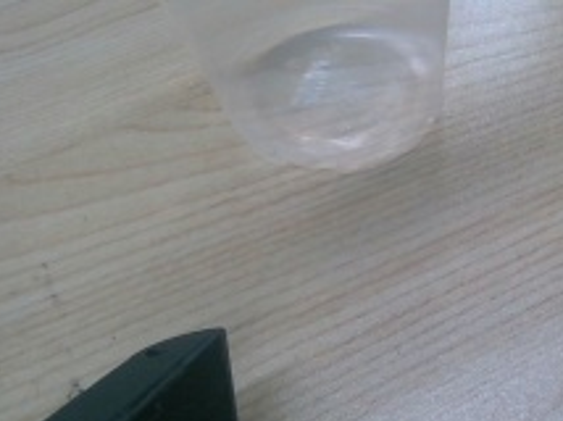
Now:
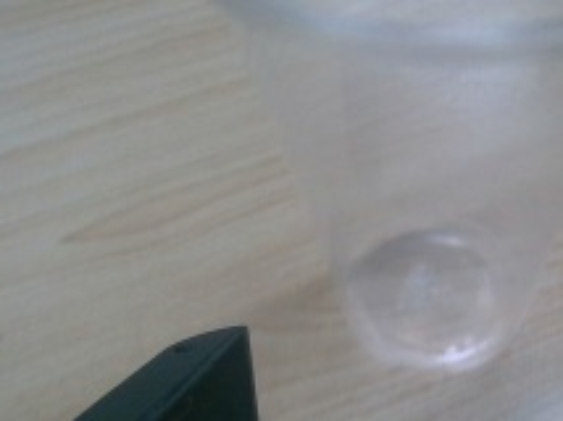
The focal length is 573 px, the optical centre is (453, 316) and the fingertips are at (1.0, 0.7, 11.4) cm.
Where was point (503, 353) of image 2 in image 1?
[411, 150]
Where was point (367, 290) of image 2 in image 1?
[259, 89]
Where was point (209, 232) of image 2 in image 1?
[87, 33]
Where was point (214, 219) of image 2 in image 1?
[95, 19]
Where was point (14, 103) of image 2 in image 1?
out of view
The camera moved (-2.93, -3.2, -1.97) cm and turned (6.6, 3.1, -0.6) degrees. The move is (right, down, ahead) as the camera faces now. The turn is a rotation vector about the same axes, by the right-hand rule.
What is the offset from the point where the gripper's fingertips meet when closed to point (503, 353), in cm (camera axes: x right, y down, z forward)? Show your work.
Match in image 1: (411, 150)
Lens distortion: small
With the camera's turn undone = (411, 150) rotated by (-6.6, -3.1, 0.6) degrees = (383, 218)
Shift in y = 218 - 353 = -135 px
Pixels from centre = 218 - 316 = -98 px
Depth = (focal length × move down - pixels from centre × move ahead) / shift = (573 × (-3.2) - (-98) × (-1.97)) / (-135) = (-1833.6 - 193.06) / (-135) = -2026.66 / (-135) = 15.0 cm
Right of the camera = (x - centre x) × depth / focal length = (503 - 453) × 15.0 / 573 = 1.3 cm
Down from the camera = (y - centre y) × depth / focal length = (353 - 316) × 15.0 / 573 = 1.0 cm
Offset = (right, down, depth) - fingertips = (1.3, 1.0, 15.0) - (1.0, 0.7, 11.4) = (0.3, 0.3, 3.6) cm
Between the fingers? no
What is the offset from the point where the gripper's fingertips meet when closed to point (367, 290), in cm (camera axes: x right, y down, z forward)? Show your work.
Match in image 1: (259, 89)
Lens distortion: small
With the camera's turn undone = (259, 89) rotated by (-6.6, -3.1, 0.6) degrees = (234, 157)
Shift in x = 234 - 367 = -133 px
Pixels from centre = 234 - 453 = -219 px
Depth = (focal length × move right - pixels from centre × move ahead) / shift = (573 × (-2.93) - (-219) × (-1.97)) / (-133) = (-1678.89 - 431.43) / (-133) = -2110.32 / (-133) = 15.9 cm
Right of the camera = (x - centre x) × depth / focal length = (367 - 453) × 15.9 / 573 = -2.4 cm
Down from the camera = (y - centre y) × depth / focal length = (290 - 316) × 15.9 / 573 = -0.7 cm
Offset = (right, down, depth) - fingertips = (-2.4, -0.7, 15.9) - (1.0, 0.7, 11.4) = (-3.4, -1.4, 4.5) cm
Between the fingers? no
